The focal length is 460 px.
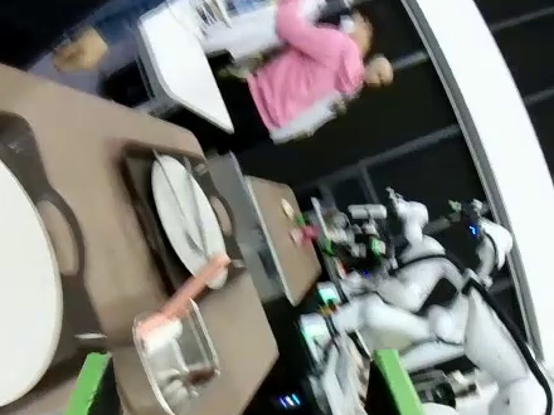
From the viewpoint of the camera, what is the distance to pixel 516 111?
358.2cm

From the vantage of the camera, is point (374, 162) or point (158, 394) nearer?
point (158, 394)

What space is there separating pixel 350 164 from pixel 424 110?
880 mm

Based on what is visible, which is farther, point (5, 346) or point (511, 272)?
point (511, 272)

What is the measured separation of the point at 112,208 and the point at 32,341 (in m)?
0.29

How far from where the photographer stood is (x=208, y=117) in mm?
1458

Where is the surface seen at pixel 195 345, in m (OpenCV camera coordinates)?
(-0.116, 0.199, 0.635)

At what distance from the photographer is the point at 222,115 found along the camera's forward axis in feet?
5.24

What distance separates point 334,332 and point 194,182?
51.75 inches

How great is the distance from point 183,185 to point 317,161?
352.4cm

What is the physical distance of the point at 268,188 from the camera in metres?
2.37

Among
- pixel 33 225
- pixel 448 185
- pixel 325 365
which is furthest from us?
pixel 448 185

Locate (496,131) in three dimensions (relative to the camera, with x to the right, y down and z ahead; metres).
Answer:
(1.902, -0.672, 3.627)

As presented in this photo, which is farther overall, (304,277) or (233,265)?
(304,277)

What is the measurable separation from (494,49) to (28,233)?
414.1 centimetres

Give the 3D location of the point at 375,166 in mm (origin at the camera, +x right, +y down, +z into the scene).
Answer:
(930, -388, 4237)

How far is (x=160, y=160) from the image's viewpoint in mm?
842

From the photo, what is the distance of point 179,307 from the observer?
528 mm

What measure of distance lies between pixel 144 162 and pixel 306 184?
3658 millimetres

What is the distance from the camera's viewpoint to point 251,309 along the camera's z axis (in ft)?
3.42

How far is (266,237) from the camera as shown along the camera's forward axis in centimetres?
197.9

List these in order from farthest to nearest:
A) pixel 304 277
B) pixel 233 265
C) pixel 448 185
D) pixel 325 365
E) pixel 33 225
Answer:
pixel 448 185
pixel 304 277
pixel 325 365
pixel 233 265
pixel 33 225

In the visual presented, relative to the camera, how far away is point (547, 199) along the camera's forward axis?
351.8 centimetres
